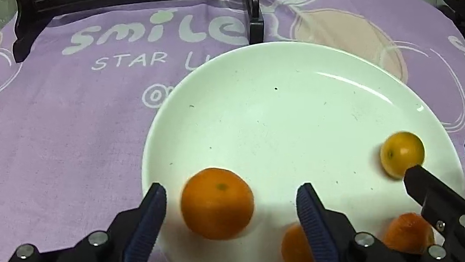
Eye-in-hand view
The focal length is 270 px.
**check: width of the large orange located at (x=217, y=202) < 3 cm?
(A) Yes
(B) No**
B

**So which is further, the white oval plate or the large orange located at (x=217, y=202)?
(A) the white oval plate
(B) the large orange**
A

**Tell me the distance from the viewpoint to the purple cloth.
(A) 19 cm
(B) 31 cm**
A

